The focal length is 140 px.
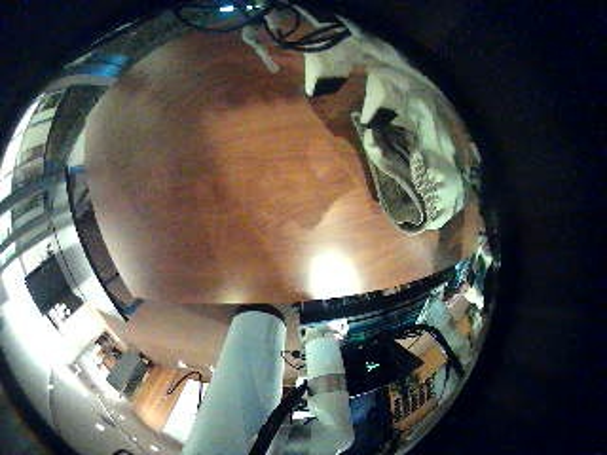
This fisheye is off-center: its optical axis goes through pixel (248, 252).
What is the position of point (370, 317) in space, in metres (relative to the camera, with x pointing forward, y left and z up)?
(0.283, -0.336, -0.177)

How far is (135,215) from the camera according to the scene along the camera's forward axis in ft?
0.76

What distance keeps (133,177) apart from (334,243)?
0.36 meters

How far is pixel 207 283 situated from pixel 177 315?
5.722 feet

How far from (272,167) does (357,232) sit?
0.14 m

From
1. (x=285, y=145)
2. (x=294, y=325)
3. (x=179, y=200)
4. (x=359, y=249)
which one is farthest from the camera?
(x=294, y=325)

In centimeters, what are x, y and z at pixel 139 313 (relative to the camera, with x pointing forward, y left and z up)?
(190.9, 180.3, -103.4)

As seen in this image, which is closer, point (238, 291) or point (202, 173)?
point (202, 173)

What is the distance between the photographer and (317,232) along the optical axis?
7.08 inches

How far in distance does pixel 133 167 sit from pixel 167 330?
2.43 meters

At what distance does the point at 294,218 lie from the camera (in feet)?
0.59

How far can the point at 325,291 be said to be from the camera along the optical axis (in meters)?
0.21

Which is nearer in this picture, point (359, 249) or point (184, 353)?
point (359, 249)

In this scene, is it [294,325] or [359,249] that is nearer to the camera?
[359,249]

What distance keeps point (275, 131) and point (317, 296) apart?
0.25m

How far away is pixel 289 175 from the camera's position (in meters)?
0.16

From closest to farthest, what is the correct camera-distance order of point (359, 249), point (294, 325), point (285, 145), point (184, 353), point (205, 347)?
1. point (285, 145)
2. point (359, 249)
3. point (294, 325)
4. point (205, 347)
5. point (184, 353)

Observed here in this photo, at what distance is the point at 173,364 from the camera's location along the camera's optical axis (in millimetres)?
2818

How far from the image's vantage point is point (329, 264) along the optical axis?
0.638 ft

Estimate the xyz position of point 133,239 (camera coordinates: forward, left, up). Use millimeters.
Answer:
(258, 246, 28)

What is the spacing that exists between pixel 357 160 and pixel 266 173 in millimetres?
121

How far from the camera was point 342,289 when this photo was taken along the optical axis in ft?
0.68

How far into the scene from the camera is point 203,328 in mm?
1601
